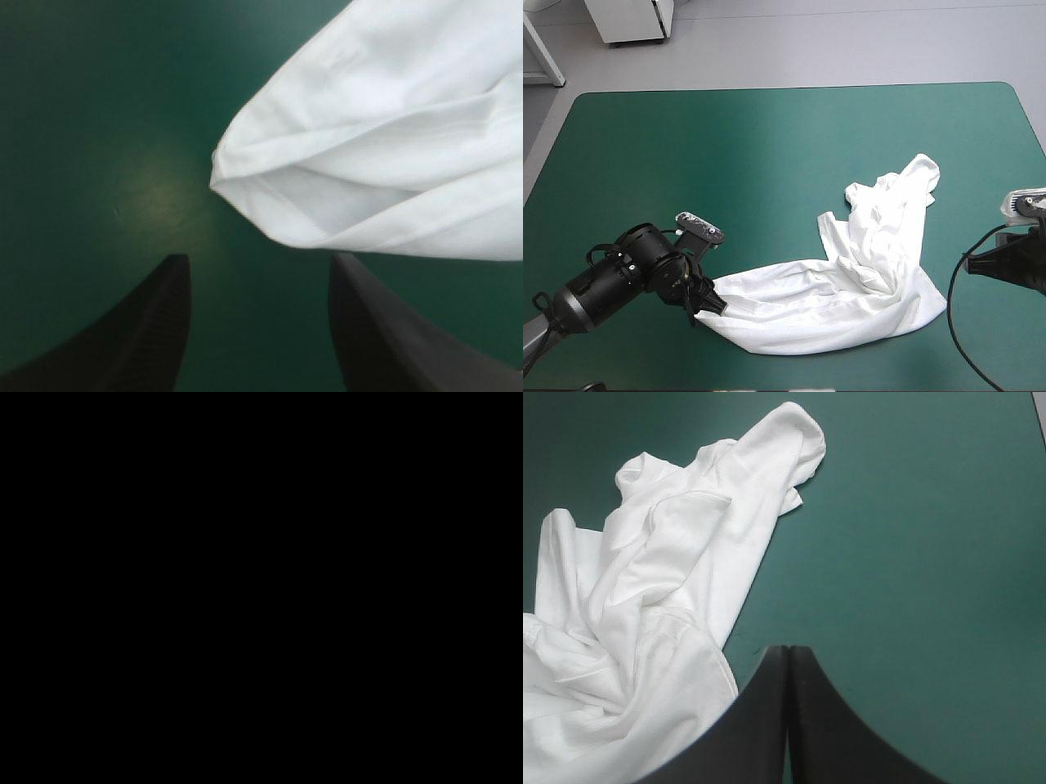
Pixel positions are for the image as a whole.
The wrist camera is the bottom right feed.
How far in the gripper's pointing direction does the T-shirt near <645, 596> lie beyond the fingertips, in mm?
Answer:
About 228 millimetres
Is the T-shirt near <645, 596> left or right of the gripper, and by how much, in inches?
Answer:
Left by 5.0 inches
